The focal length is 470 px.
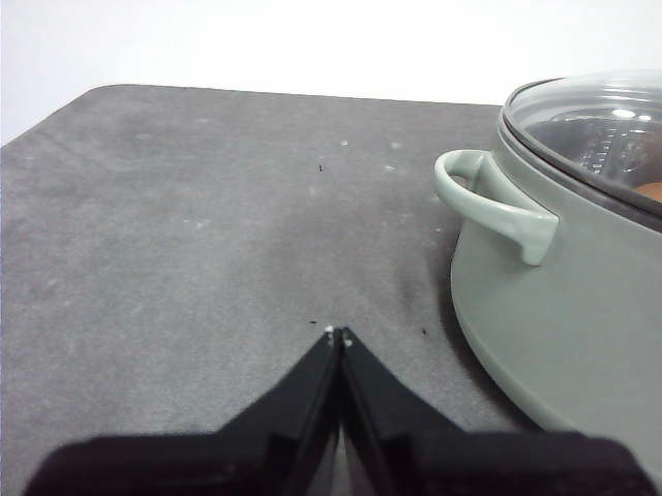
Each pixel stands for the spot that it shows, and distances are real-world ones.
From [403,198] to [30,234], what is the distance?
1.049 feet

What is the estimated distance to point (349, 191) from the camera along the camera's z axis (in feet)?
1.522

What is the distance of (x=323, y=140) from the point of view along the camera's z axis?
0.577 meters

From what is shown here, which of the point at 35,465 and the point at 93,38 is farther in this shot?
the point at 93,38

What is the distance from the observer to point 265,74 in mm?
715

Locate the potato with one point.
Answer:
(652,190)

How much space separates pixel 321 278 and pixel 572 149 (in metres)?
0.189

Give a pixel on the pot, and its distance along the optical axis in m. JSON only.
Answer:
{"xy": [559, 311], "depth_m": 0.198}

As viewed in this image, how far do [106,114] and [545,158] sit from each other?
0.579 meters

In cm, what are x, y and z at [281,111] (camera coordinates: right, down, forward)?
(-8.0, -19.3, 66.0)

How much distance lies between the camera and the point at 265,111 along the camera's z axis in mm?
656

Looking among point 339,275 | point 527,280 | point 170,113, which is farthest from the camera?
point 170,113

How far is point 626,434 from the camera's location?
0.189 meters

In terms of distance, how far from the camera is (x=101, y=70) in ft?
2.333

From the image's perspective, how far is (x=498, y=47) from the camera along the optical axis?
699mm

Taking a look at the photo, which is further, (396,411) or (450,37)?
(450,37)

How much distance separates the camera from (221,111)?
64.5 centimetres

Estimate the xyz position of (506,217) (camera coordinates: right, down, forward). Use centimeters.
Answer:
(6.8, -1.3, 19.2)

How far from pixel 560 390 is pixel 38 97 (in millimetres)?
821
